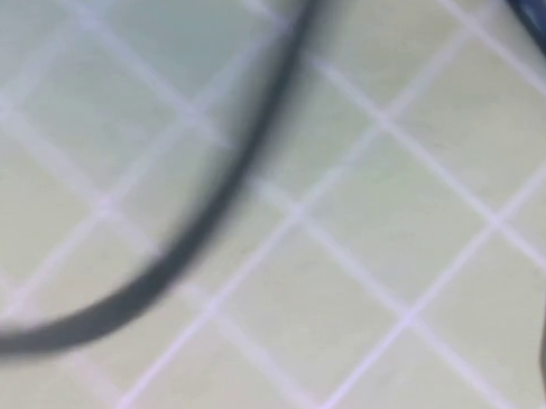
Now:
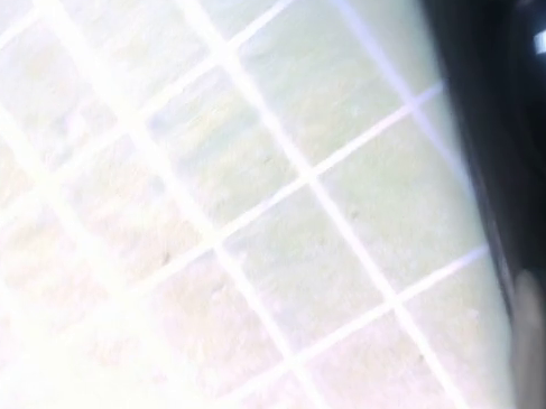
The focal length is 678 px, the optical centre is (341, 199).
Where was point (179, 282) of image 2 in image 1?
[277, 271]
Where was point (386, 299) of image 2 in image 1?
[488, 221]
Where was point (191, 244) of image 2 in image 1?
[280, 228]
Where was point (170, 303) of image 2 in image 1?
[272, 296]
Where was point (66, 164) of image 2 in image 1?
[128, 184]
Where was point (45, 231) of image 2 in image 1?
[117, 262]
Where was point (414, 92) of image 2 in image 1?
[466, 17]
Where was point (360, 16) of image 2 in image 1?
out of view
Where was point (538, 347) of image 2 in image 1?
on the gripper
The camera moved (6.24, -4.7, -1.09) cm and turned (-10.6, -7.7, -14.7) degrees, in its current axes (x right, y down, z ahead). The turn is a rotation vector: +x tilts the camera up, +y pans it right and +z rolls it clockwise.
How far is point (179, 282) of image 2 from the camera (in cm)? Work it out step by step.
Same point in image 1: (277, 271)
Lens distortion: small
With the camera's turn undone = (277, 271) rotated by (10.6, 7.7, 14.7) degrees = (368, 139)
Parallax in x = 368 - 179 = 189 px
Pixels from centre = 368 - 341 = 27 px
Depth = (focal length * move right - pixels from centre * move ahead) / parallax = (678 * 6.24 - 27 * (-1.09)) / 189 = (4230.72 - (-29.43)) / 189 = 4260.15 / 189 = 22.5 cm
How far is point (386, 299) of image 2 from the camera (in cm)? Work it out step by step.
Same point in image 1: (488, 221)
Lens distortion: small
With the camera's turn undone = (488, 221) rotated by (10.6, 7.7, 14.7) degrees = (593, 145)
Parallax in x = 593 - 386 = 207 px
Pixels from centre = 593 - 341 = 252 px
Depth = (focal length * move right - pixels from centre * move ahead) / parallax = (678 * 6.24 - 252 * (-1.09)) / 207 = (4230.72 - (-274.68)) / 207 = 4505.4 / 207 = 21.8 cm
